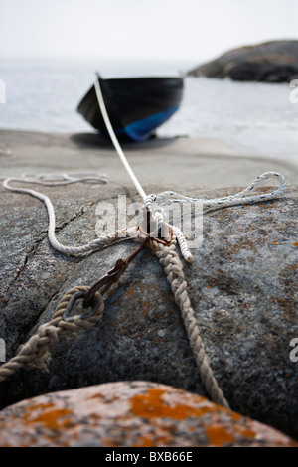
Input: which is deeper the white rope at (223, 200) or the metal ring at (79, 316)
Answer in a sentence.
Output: Between the white rope at (223, 200) and the metal ring at (79, 316), the greater distance from the camera belongs to the white rope.
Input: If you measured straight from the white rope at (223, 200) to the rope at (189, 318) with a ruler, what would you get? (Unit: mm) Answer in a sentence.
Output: The Euclidean distance from the white rope at (223, 200) to the rope at (189, 318) measures 293 millimetres.
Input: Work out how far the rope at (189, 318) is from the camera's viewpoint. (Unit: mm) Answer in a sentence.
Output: From where the picture was taken, the rope at (189, 318) is about 613 millimetres away.
